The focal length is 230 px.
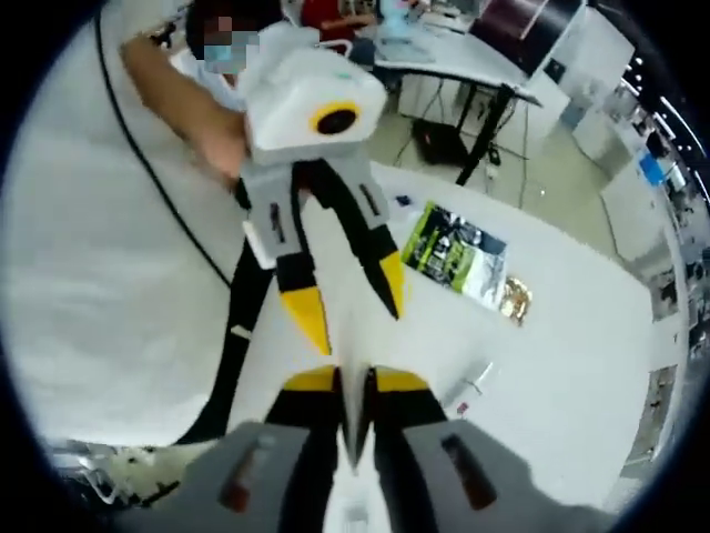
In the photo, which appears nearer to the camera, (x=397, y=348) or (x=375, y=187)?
(x=375, y=187)

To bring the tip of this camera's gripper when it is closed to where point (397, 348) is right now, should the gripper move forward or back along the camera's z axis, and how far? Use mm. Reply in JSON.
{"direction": "forward", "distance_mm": 139}

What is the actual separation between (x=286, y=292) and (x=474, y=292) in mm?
260

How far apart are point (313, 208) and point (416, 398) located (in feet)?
0.997

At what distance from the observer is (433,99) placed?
1309 mm

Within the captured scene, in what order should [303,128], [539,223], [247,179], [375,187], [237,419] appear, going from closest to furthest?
[303,128] < [247,179] < [375,187] < [237,419] < [539,223]

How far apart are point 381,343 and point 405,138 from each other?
1554 mm

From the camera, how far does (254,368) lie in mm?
252

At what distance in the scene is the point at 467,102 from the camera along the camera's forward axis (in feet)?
3.445

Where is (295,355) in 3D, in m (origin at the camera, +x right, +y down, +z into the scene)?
(-0.074, 0.112, 0.261)

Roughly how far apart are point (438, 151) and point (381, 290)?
1438 mm

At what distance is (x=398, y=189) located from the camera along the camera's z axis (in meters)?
0.350

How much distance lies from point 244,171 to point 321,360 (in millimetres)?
221

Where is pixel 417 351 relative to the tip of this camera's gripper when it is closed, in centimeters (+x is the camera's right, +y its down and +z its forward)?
(6.4, 5.2, 13.7)

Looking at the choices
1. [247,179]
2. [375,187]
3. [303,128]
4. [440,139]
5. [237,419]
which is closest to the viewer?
[303,128]

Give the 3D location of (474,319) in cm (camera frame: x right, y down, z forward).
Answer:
(15.9, 7.5, 27.9)

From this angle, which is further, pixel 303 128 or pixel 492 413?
pixel 492 413

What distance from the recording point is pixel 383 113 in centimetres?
154.9

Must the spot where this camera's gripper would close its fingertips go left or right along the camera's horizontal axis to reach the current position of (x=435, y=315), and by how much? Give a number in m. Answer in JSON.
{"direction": "right", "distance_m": 0.090}

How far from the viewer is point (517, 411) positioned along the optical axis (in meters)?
0.226

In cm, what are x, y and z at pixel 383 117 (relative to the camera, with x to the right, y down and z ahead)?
(20.8, -113.5, 153.2)

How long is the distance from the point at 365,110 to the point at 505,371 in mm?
341

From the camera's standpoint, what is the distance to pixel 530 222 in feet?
1.116

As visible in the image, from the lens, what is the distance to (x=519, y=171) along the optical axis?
1395 mm

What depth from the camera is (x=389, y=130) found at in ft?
4.814

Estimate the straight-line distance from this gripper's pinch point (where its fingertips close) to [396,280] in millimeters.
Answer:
62

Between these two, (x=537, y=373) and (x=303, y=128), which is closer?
(x=303, y=128)
